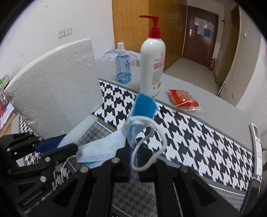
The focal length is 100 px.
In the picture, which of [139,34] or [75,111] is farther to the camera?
[139,34]

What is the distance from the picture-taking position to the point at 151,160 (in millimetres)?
77

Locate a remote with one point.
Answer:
(257,147)

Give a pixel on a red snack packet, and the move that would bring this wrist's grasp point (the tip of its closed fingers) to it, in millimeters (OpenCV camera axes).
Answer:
[183, 100], offset (116, -67, 89)

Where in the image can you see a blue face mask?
[142, 106]

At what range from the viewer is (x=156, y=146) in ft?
0.570

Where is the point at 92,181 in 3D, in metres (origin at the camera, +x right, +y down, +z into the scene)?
(-0.032, 0.053, 0.063)

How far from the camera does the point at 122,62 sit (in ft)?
0.868

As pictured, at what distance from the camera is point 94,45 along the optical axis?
3.507ft

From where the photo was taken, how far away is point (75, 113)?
0.184 metres

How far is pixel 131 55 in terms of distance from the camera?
115.7cm

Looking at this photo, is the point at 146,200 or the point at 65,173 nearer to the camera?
the point at 146,200

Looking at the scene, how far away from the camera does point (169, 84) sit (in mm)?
305

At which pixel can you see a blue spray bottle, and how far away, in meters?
(123, 65), 0.271 meters

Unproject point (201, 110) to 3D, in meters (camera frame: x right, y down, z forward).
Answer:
(0.179, -0.010, 0.229)

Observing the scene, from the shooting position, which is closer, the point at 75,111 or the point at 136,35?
the point at 75,111

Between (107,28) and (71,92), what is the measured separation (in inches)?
58.81

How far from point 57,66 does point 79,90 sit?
0.066m

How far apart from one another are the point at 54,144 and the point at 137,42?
142.0 centimetres

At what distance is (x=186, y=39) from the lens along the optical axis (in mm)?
2353

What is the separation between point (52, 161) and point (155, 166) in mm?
111
